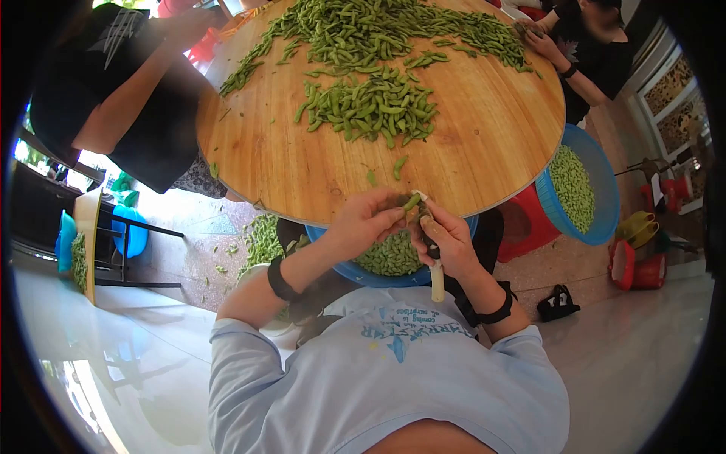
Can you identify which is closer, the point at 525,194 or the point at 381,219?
the point at 381,219

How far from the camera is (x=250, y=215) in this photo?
4.047ft

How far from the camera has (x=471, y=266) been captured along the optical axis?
28.9cm

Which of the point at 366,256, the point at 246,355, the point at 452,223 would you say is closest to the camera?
the point at 246,355

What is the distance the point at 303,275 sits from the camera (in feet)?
0.951

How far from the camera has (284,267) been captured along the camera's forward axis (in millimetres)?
295

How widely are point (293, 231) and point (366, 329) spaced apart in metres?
0.361

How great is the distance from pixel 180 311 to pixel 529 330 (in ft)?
6.075

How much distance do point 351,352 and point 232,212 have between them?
1304 millimetres

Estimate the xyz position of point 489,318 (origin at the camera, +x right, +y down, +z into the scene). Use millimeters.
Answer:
(207, 168, 329)

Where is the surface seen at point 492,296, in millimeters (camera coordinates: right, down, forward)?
(190, 116, 301)

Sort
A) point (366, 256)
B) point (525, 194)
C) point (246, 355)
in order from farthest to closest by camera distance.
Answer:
point (525, 194), point (366, 256), point (246, 355)

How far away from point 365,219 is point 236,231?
1210 millimetres

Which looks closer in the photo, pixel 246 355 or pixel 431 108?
pixel 246 355

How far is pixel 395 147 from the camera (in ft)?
1.339

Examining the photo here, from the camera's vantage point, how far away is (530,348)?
241 mm

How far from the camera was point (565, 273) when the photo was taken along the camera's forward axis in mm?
947

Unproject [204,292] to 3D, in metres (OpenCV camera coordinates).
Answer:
(-1.038, 0.470, 1.171)

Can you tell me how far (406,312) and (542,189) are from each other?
0.559 meters

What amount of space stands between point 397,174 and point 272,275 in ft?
0.840

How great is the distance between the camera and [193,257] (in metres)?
1.226

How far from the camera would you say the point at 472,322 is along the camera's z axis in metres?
0.371
